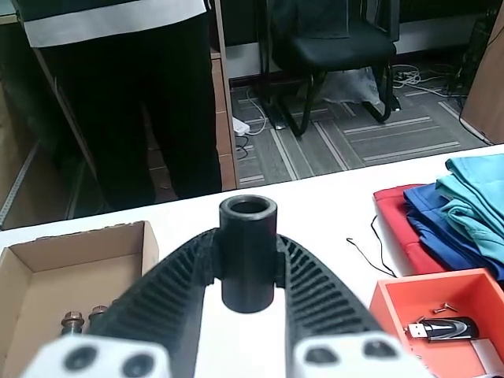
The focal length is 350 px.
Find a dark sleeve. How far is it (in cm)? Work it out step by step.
Position in the image: (248, 252)
Edge pixels: (248, 194), (248, 313)
Apparent size = 313 − 194 = 119 px
Actual size ≈ 4.7 cm
Depth = focal length × actual size / apparent size = 350 × 4.7 / 119 = 13.8 cm
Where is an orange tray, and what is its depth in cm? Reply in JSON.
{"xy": [386, 308], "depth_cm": 30.1}
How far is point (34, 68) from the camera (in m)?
1.489
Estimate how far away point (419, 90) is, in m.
1.848
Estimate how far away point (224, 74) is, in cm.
109.8
